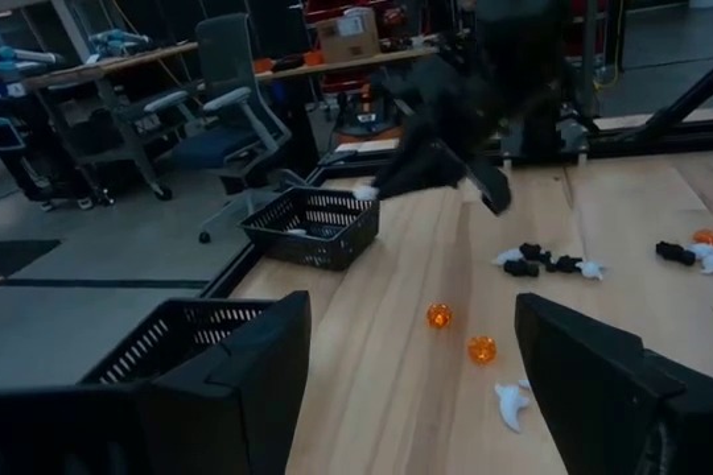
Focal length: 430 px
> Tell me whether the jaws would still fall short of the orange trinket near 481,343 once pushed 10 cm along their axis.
Yes.
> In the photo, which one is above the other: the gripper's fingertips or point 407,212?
Point 407,212 appears above the gripper's fingertips in the photo.
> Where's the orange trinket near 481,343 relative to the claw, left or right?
Right!
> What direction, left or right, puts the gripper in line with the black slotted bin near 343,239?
Pretty sure it's left.
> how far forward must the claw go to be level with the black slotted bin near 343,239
Still 348 mm.
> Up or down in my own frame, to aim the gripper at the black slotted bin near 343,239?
Go down.
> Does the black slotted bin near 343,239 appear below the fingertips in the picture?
No.
